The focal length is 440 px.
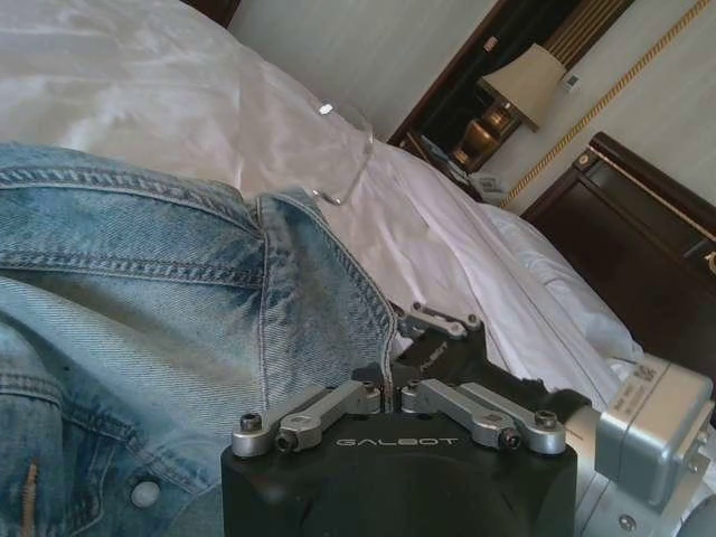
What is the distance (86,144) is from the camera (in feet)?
1.664

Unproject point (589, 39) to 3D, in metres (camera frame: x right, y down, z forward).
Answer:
(1.303, -1.335, 2.495)

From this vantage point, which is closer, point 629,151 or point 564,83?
point 629,151

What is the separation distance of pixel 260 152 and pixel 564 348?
2.491 feet

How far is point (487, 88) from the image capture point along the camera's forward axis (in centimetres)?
243.1

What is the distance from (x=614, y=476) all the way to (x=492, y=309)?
81.2 cm

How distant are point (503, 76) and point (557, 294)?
53.94 inches

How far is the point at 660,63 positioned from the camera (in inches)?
82.94

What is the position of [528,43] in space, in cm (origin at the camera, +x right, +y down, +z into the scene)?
(131.1, -180.0, 341.5)

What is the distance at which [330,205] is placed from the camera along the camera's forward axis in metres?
0.854

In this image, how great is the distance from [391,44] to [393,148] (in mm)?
2132

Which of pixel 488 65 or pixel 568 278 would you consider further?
pixel 488 65

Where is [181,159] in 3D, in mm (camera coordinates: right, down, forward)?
(-250, -161, 616)

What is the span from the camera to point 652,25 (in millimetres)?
2215

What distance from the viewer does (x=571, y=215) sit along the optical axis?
7.087 feet

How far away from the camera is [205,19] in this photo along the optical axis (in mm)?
1217

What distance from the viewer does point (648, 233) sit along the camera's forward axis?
183.2 cm

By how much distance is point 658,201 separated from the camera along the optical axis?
6.024ft

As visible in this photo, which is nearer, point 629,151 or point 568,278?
point 568,278

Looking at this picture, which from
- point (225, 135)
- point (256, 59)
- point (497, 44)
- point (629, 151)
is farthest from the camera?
point (497, 44)

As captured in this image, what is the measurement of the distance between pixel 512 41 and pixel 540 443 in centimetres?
395.3

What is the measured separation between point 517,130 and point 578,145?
1.609ft

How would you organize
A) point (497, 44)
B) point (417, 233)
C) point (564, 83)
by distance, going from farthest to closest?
1. point (497, 44)
2. point (564, 83)
3. point (417, 233)
